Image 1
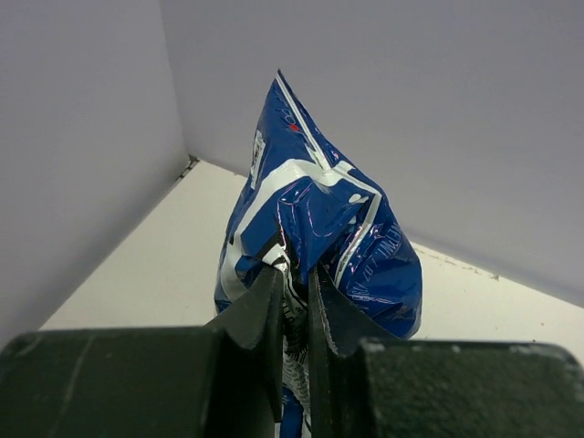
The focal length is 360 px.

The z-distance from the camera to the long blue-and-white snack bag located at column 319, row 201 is 13.7 cm.
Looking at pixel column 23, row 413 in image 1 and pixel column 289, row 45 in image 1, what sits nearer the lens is pixel column 23, row 413 in image 1.
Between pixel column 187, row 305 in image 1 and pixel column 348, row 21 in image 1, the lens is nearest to pixel column 348, row 21 in image 1.
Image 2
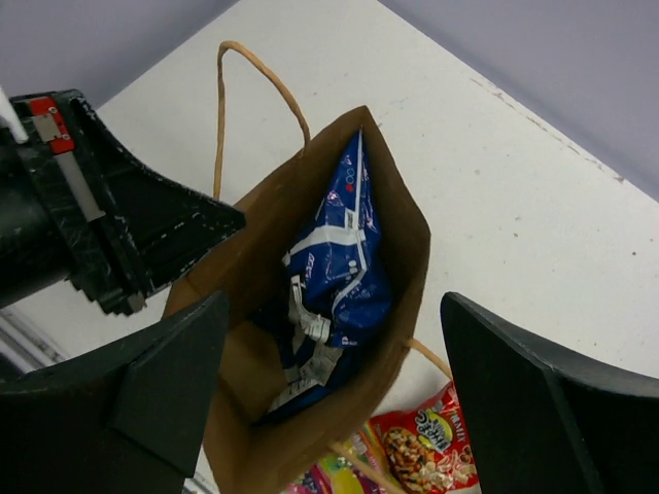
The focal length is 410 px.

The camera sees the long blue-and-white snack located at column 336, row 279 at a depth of 28.0 cm.
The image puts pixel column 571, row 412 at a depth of 6.6 cm.
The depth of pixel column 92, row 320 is 47.6 cm.
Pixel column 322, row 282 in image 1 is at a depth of 11.4 cm.
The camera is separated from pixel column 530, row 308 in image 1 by 64.6 cm.
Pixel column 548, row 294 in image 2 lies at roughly 56.3 cm from the camera.
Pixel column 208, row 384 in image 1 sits 3.2 cm from the camera.
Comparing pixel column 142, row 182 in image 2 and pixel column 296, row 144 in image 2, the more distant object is pixel column 296, row 144 in image 2.
